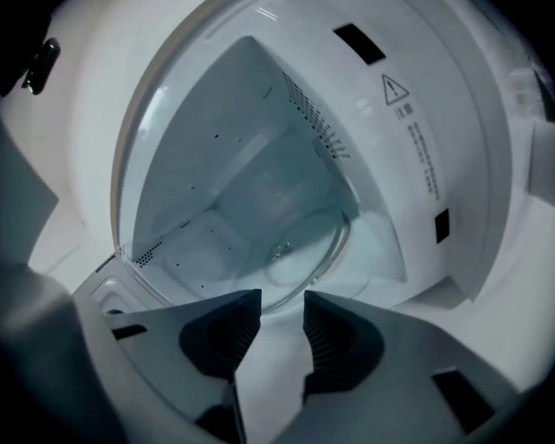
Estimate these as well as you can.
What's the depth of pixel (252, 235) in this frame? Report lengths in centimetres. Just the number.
36.6
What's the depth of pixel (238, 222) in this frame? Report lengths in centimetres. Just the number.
35.5
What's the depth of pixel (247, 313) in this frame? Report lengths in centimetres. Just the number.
8.1
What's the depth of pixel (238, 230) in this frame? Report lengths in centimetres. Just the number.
36.3
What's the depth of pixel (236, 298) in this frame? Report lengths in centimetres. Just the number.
7.6
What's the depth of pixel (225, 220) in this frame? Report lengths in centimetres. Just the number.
34.9
